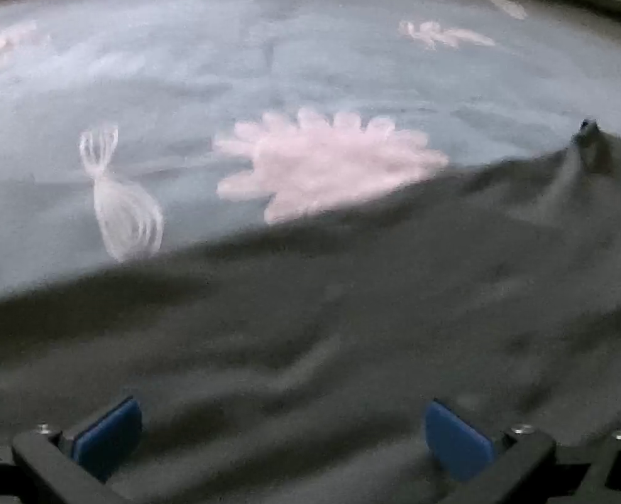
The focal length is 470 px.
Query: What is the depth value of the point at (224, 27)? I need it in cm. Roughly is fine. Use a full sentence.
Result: The point at (224, 27) appears at a camera distance of 49 centimetres.
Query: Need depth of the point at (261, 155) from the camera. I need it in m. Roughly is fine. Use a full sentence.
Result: The point at (261, 155) sits 0.31 metres from the camera.
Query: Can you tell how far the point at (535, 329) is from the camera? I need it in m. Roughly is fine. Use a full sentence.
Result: From the viewpoint of this photo, the point at (535, 329) is 0.20 metres away.
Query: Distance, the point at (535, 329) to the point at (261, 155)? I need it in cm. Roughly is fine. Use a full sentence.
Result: The real-world distance between the point at (535, 329) and the point at (261, 155) is approximately 20 centimetres.
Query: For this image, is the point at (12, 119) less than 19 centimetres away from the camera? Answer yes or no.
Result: No.
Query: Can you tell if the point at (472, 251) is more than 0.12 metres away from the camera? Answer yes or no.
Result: Yes.
